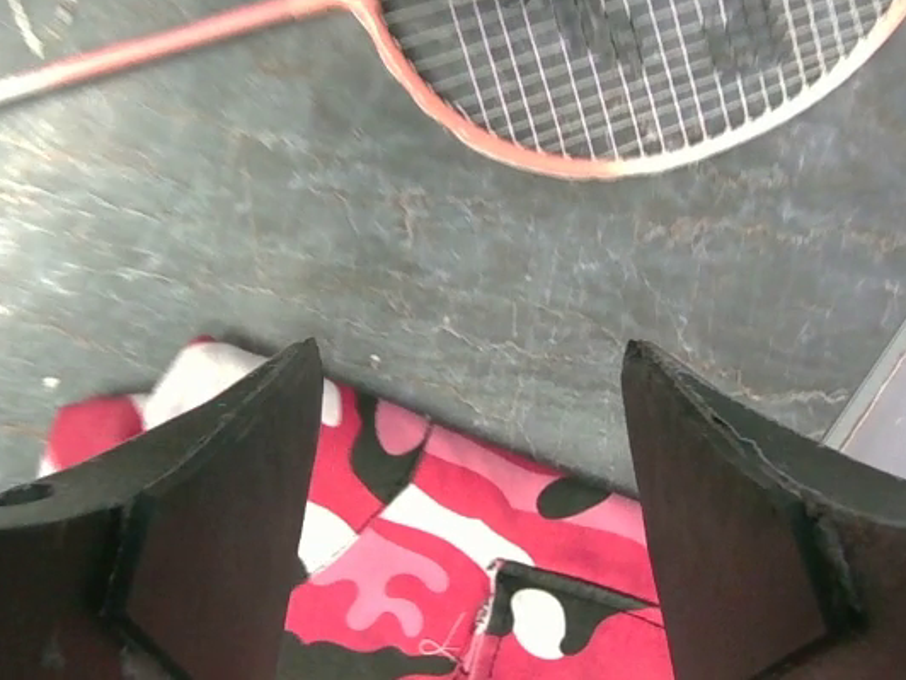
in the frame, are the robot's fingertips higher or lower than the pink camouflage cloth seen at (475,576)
Higher
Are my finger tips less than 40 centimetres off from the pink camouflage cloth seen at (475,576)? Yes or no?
Yes
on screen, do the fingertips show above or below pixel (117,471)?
Above
